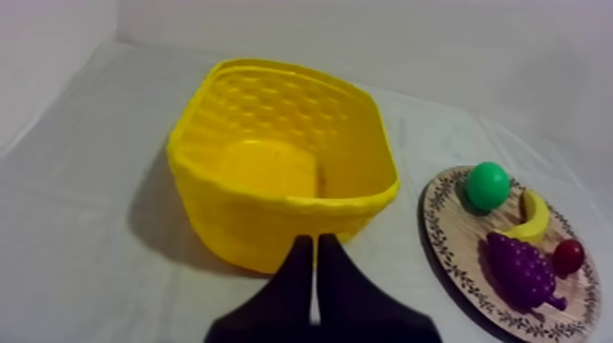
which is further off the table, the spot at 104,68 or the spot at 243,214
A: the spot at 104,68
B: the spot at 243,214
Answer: B: the spot at 243,214
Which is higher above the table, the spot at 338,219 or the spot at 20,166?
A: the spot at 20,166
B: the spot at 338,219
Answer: B: the spot at 338,219
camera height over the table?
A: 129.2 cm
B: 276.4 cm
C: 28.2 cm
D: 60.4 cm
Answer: C: 28.2 cm
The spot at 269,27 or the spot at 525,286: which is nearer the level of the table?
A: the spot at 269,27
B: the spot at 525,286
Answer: B: the spot at 525,286
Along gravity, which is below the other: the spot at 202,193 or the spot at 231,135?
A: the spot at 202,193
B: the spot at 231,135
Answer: B: the spot at 231,135
